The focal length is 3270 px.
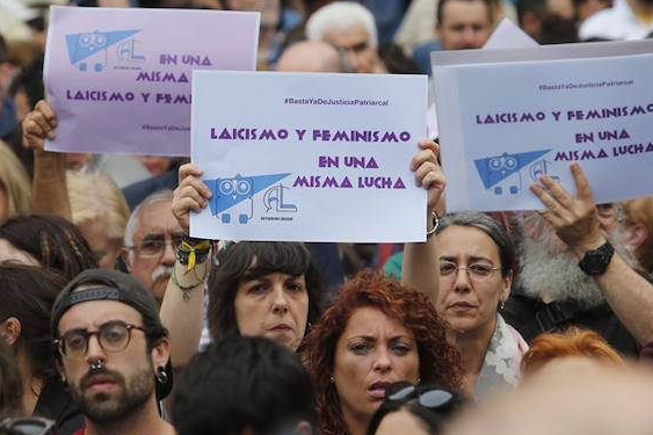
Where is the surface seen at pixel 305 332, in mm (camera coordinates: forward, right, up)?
(12033, -77, -422)

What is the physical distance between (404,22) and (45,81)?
11477mm

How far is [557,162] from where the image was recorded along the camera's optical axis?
11.9 meters

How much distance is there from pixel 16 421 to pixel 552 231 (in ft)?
15.8

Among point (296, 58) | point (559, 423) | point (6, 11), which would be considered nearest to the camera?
point (559, 423)

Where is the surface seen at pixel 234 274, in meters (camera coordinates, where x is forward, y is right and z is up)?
(11.92, -0.33, -0.21)

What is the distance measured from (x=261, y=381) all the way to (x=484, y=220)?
186 inches

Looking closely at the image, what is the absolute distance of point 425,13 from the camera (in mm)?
23466

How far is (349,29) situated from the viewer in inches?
728

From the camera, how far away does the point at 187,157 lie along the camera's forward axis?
46.1 ft

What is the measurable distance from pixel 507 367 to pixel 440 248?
65cm

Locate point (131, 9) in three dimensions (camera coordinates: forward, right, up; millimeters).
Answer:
(13072, -779, 830)

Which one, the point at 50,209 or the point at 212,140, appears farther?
the point at 50,209

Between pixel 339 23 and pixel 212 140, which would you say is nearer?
pixel 212 140

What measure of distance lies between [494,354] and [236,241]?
1.05 m

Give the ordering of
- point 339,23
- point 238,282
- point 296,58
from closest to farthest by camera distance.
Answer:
1. point 238,282
2. point 296,58
3. point 339,23

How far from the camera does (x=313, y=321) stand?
40.0 ft

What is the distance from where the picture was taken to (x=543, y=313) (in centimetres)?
1267

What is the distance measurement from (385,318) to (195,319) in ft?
2.65

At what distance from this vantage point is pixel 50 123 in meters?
13.0

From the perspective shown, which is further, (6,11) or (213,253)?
(6,11)

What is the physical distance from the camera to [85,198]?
14.2 metres

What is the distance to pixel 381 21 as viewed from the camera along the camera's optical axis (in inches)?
999
